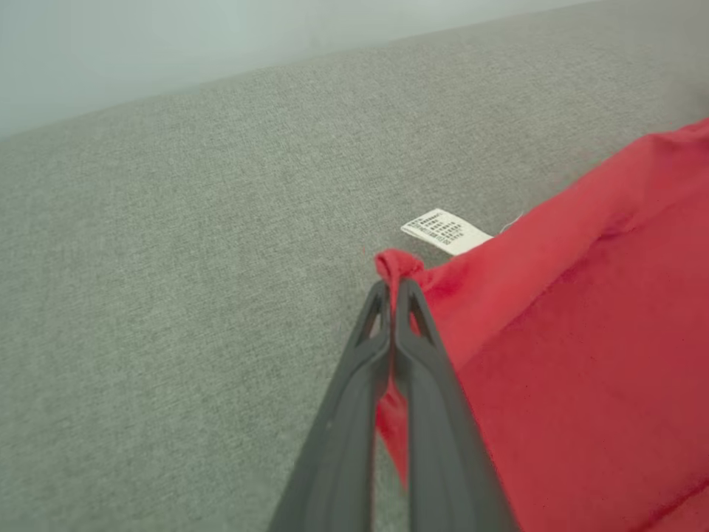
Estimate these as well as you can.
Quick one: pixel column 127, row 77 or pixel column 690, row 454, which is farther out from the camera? pixel column 127, row 77
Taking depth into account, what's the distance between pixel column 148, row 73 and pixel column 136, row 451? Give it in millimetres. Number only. 365
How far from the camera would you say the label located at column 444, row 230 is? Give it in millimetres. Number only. 168
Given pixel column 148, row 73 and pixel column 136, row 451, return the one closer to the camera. pixel column 136, row 451
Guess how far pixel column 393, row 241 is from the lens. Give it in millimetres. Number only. 170
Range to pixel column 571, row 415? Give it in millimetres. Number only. 129
